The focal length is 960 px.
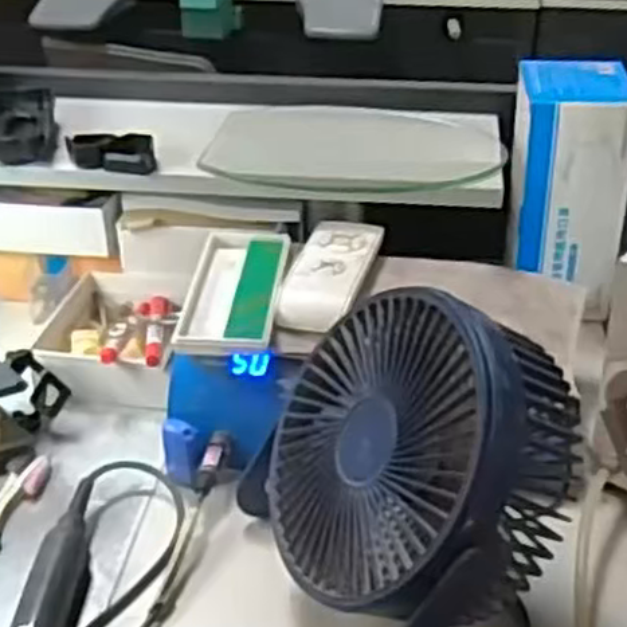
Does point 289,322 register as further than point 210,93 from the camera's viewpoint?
No

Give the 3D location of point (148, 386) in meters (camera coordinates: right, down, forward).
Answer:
(-0.116, 0.052, 0.676)

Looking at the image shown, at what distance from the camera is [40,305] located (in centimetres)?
79.4

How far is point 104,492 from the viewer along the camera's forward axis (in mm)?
624

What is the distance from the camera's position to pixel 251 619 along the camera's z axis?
0.532 metres

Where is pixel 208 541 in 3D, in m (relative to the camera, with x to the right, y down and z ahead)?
(-0.064, 0.140, 0.583)

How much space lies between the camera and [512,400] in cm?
43.0

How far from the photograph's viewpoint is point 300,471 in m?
0.520

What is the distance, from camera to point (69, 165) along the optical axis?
720 millimetres

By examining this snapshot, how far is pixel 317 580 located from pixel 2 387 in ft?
0.878

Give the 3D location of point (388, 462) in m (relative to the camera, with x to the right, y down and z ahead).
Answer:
(0.037, 0.073, 0.466)

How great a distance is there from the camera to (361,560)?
46.1 cm

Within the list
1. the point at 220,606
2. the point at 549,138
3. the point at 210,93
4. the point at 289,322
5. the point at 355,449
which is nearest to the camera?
the point at 355,449

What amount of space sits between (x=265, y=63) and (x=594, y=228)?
45.09 inches

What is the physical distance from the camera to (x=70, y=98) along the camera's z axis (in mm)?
798

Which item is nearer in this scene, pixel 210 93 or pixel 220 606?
pixel 220 606

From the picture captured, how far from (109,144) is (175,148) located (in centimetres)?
4.9

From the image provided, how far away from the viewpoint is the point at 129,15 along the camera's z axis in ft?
5.580

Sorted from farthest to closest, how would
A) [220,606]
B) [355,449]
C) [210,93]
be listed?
[210,93], [220,606], [355,449]

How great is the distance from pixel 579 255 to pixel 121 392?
0.365 m

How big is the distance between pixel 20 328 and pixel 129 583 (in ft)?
0.959

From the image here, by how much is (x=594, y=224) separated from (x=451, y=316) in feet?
1.055

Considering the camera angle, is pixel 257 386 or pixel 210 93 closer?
pixel 257 386
